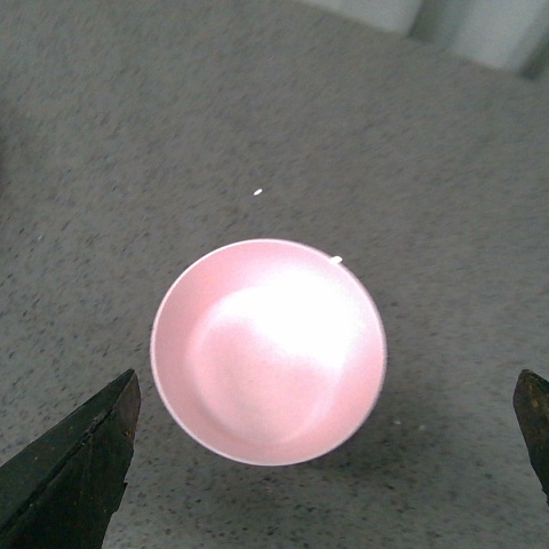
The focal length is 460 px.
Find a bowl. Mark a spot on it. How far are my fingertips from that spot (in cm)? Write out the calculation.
Where the fingertips would meet: pixel (317, 382), depth: about 10.0 cm
Bowl: pixel (267, 349), depth: about 27.3 cm
Forward = object depth - fingertip depth = 27.3 - 10.0 = 17.3 cm
Right of the fingertips: about -1.7 cm
Down from the fingertips: about 1.9 cm
Total distance = sqrt(forward^2 + right^2 + down^2) = sqrt(17.3^2 + (-1.7)^2 + 1.9^2) = 17.5 cm
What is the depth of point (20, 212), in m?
0.296
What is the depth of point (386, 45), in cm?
40.0
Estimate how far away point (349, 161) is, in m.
0.341
